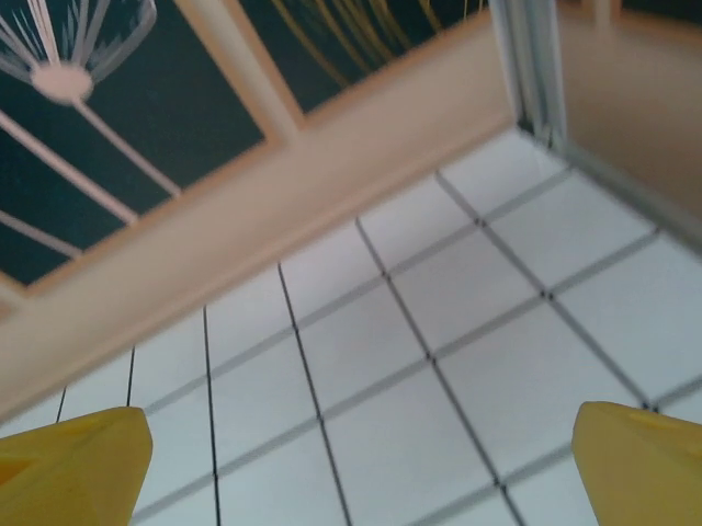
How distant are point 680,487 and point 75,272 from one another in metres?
0.529

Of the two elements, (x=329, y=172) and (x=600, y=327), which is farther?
(x=329, y=172)

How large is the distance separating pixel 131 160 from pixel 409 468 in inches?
14.38

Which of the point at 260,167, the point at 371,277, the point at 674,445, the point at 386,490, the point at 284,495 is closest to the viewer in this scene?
the point at 674,445

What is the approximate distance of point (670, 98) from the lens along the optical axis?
31.9 centimetres

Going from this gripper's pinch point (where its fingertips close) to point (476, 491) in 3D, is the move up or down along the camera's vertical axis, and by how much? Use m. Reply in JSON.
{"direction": "down", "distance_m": 0.104}

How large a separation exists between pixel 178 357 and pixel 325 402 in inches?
7.72

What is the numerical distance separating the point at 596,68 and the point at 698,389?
0.280 metres

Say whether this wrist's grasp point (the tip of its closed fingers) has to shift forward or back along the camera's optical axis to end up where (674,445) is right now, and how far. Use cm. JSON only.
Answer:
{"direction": "back", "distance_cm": 2.4}

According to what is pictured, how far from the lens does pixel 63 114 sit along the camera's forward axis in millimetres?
372

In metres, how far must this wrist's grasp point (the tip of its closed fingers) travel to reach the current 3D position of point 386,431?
0.238

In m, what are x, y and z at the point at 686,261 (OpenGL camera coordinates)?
(0.234, 0.004, -0.299)

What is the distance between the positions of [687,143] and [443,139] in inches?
8.86

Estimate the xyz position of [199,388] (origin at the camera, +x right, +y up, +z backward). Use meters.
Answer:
(-0.147, -0.118, -0.420)

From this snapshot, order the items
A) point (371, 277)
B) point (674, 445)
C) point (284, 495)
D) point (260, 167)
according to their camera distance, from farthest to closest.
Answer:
point (260, 167) → point (371, 277) → point (284, 495) → point (674, 445)

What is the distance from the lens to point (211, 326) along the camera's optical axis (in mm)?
469

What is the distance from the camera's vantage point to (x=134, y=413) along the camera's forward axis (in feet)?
0.291

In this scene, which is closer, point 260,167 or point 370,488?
point 370,488

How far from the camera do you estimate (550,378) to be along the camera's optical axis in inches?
11.38

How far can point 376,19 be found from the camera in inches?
15.53

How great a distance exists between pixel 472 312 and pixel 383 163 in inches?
8.39

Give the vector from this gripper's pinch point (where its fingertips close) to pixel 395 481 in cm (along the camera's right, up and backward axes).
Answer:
(2.8, -11.0, -19.7)

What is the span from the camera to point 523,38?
0.420 meters

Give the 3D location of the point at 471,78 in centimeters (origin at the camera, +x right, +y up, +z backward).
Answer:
(12.7, 19.9, -45.3)

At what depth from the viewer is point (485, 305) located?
0.345 metres

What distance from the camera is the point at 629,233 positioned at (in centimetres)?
33.0

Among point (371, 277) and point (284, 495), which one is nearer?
point (284, 495)
